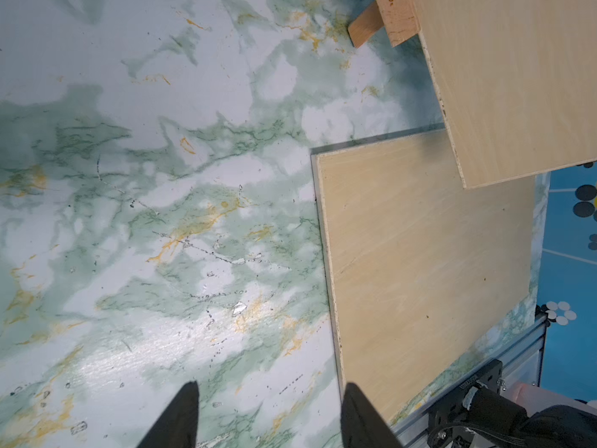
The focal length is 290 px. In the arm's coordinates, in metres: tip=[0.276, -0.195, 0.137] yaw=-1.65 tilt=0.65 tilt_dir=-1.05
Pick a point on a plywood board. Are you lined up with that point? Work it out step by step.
Plywood board: at (428, 246)
Spot straight below the gripper: (171, 296)
Offset right in the picture ≈ 0.299 m
Offset up in the picture ≈ 0.010 m
Picture right, in the arm's axes = (cos(yaw), sin(yaw)) = (cos(-1.65), sin(-1.65)) = (-0.079, -0.997)
Picture up, in the arm's axes = (-sin(yaw), cos(yaw)) = (0.997, -0.079)
Move = offset right · picture right + offset up · picture up = 0.299 · (-0.079, -0.997) + 0.010 · (0.997, -0.079) = (-0.014, -0.299) m
Target = tip + move = (0.276, -0.195) + (-0.014, -0.299) = (0.262, -0.494) m
Length of the move = √((-0.014)² + (-0.299)²) = 0.299 m
Lined up (within 0.02 m)? 0.299 ≥ 0.02, so no
